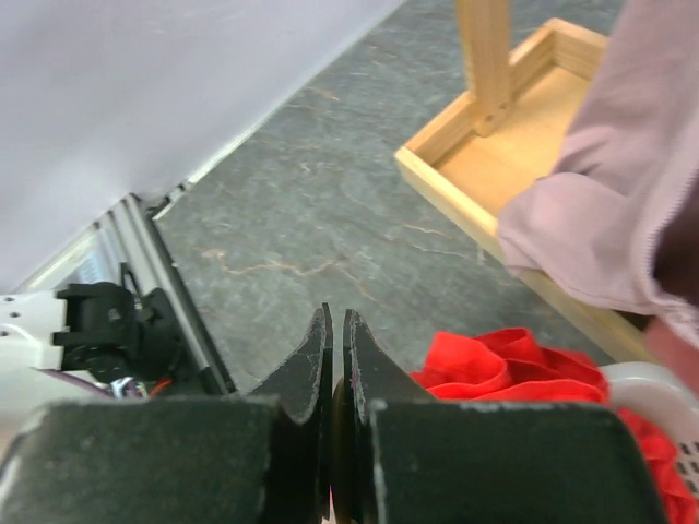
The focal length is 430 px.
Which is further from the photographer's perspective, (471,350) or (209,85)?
(209,85)

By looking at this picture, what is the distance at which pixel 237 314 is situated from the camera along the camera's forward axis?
0.519m

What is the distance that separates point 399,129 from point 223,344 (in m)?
0.347

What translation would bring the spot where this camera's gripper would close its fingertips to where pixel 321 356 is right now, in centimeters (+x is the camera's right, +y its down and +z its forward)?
(-0.4, 0.1, -4.8)

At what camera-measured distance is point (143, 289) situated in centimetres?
59.3

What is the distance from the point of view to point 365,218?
20.05 inches

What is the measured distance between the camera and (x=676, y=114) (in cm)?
25.2

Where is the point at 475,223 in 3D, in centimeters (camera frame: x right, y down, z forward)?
(12.2, -3.8, 40.7)

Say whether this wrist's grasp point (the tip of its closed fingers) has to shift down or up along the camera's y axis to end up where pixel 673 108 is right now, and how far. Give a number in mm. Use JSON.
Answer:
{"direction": "up", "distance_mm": 116}

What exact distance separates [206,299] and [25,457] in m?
0.539

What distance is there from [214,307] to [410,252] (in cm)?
25.5

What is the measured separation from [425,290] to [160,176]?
1.643 feet

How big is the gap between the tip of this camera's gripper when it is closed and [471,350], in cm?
14.9

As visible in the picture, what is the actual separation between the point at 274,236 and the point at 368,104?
0.736 feet

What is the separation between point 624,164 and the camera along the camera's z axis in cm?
30.7

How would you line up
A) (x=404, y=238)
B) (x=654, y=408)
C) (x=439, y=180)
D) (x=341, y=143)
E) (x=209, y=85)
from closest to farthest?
(x=654, y=408) → (x=439, y=180) → (x=404, y=238) → (x=341, y=143) → (x=209, y=85)

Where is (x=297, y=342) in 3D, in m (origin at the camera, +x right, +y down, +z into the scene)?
(-0.056, 0.088, 0.474)

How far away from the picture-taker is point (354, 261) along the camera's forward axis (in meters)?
0.491

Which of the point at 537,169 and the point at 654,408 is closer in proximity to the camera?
the point at 654,408

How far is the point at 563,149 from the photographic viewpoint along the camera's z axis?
1.231 feet

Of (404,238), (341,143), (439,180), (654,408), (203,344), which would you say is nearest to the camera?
(654,408)

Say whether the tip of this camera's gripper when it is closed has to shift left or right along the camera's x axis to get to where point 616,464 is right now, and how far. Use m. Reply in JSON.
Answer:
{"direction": "right", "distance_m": 0.022}

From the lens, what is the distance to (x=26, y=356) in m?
0.376

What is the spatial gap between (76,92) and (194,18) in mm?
185

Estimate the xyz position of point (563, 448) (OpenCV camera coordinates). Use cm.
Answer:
(1.6, 1.4, 3.2)

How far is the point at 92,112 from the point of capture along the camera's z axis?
23.03 inches

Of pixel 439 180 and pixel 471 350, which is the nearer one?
pixel 471 350
